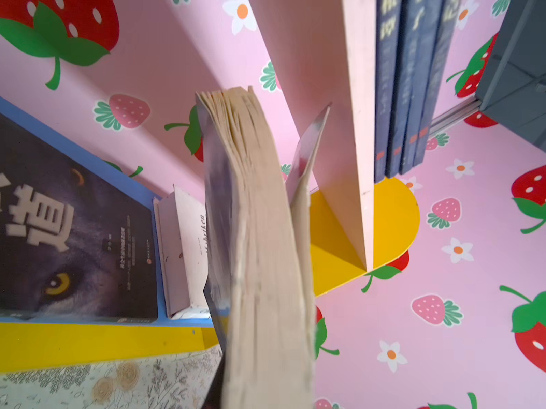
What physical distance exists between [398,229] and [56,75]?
0.638 meters

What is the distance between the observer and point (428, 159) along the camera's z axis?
2.454 feet

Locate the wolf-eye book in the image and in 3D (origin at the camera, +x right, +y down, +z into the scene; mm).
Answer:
(39, 220), at (-194, 12, 177)

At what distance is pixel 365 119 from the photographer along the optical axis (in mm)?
129

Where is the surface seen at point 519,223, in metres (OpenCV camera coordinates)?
(0.593, 0.043, 0.593)

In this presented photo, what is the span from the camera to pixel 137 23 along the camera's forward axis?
347 mm

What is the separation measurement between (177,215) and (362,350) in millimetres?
303

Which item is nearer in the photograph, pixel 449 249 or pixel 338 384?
pixel 338 384

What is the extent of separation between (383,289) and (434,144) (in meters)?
0.462

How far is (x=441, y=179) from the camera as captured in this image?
2.322 ft

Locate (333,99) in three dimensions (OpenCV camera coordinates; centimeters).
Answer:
(3.4, -5.6, 13.7)

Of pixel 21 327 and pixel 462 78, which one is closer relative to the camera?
pixel 21 327

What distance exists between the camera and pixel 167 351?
0.399 metres

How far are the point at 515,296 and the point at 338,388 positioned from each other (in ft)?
1.474

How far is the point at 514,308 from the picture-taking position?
528 millimetres

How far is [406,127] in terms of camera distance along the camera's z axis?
0.147m

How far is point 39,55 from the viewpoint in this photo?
326mm

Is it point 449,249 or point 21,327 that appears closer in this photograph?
point 21,327
